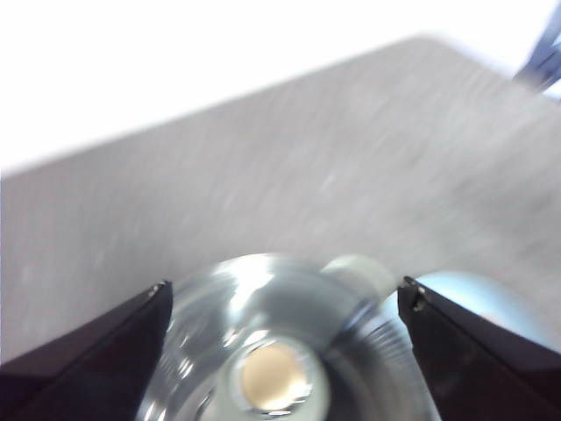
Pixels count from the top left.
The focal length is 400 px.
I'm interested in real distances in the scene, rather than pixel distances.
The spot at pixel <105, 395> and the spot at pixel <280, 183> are five hundred fourteen millimetres apart.
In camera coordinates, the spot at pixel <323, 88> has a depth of seven hundred seventy millimetres.
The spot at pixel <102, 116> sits six hundred forty-two millimetres from the camera.
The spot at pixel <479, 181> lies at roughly six hundred twenty-four millimetres from the camera.
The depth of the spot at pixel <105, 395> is ninety-one millimetres.
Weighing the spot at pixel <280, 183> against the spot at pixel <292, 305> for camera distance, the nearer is the spot at pixel <292, 305>.
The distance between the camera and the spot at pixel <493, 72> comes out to eight hundred thirty-two millimetres.
